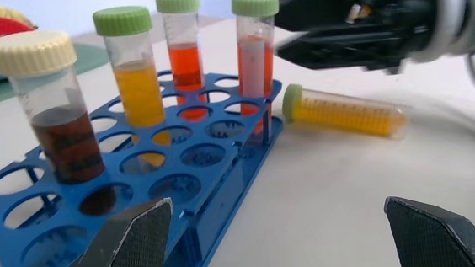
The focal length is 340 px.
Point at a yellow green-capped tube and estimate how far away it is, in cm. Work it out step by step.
Position in the image: (343, 113)
Edges: (283, 102), (403, 127)
Size in the image = √((403 - 283)² + (127 - 102)²) = 123 px
Actual size ≈ 11.2 cm
Distance from the camera = focal length · actual size / size in the image = 340 · 11.2 / 123 = 31.0 cm
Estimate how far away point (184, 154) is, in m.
0.21
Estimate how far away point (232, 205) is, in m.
0.22
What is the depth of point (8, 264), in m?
0.14
